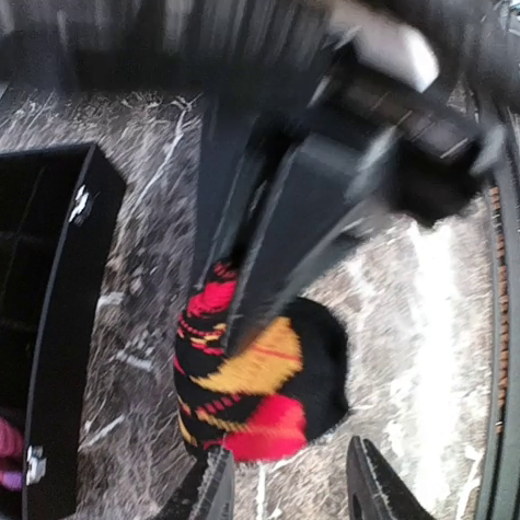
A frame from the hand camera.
fingertip distance (the black compartmented case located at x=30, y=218) ... 35.5 centimetres.
